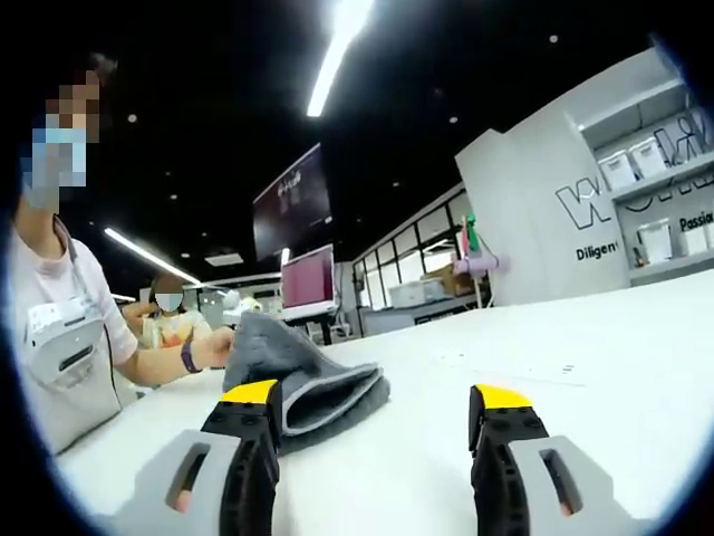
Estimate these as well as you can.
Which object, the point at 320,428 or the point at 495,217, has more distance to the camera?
point at 495,217
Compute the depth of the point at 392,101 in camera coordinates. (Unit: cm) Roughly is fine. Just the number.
186
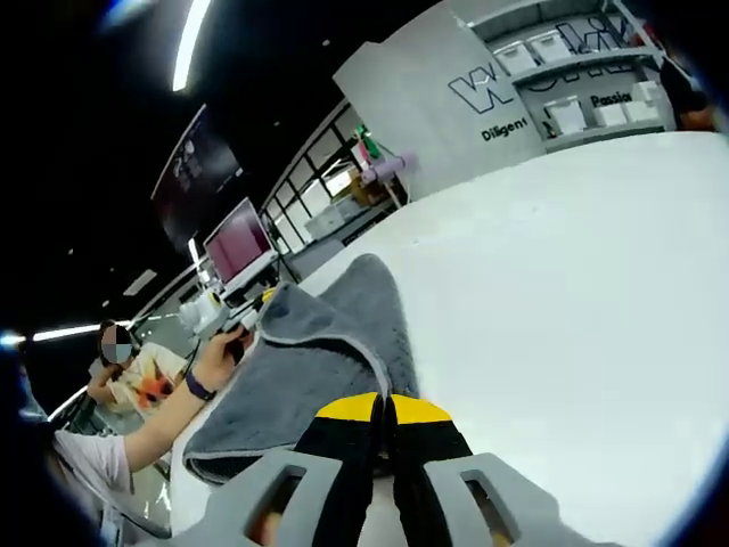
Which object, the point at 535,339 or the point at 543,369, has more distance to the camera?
point at 535,339
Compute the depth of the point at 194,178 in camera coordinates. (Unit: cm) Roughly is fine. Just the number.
64
